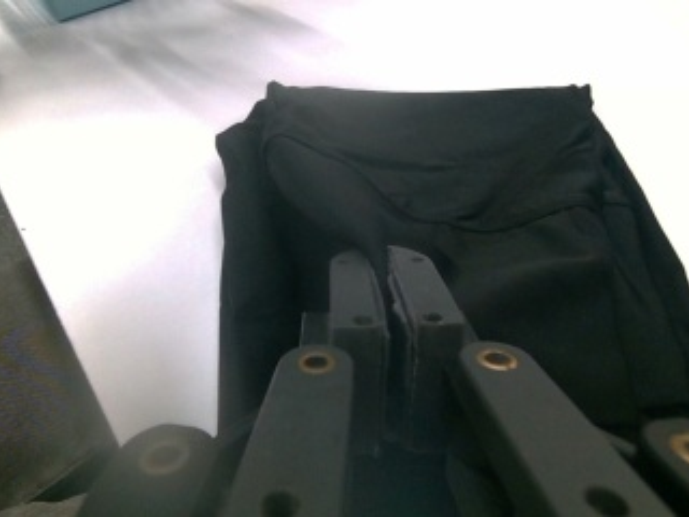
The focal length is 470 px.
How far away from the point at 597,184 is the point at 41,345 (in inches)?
15.50

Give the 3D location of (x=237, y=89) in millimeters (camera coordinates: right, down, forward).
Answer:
(-74, -117, 321)

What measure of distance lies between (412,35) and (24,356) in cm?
38.4

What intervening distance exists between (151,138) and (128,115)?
0.035m

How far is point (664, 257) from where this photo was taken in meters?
0.205

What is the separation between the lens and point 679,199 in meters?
0.242

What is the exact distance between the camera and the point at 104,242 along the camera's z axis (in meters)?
0.240

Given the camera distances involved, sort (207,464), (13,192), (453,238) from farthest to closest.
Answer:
(13,192) > (453,238) > (207,464)

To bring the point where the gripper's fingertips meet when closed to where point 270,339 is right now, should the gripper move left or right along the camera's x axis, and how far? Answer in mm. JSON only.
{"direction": "left", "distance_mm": 35}

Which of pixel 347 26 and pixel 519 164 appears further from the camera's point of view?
pixel 347 26

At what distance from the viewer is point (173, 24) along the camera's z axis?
38.5cm

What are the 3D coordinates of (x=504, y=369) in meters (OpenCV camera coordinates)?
(0.024, 0.016, 0.070)

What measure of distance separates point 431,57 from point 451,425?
0.312 metres

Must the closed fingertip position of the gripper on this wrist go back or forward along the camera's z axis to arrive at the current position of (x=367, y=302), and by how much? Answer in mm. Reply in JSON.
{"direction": "back", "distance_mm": 24}

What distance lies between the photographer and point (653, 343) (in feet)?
0.583

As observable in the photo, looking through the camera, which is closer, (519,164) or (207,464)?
(207,464)

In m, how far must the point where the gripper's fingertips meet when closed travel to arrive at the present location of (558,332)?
0.108

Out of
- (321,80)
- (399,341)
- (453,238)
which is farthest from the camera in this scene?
(321,80)

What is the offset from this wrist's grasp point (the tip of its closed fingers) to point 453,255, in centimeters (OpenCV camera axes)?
(4.1, -0.8, 9.5)

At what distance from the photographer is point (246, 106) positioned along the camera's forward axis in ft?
1.013

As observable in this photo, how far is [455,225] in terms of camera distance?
8.59 inches

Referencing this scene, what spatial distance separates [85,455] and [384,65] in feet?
1.170

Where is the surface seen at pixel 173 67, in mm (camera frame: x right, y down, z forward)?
(-127, -141, 343)

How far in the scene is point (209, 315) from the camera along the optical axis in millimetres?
210

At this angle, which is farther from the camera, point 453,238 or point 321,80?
point 321,80

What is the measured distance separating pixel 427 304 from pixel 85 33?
0.424 m

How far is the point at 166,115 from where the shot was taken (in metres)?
0.307
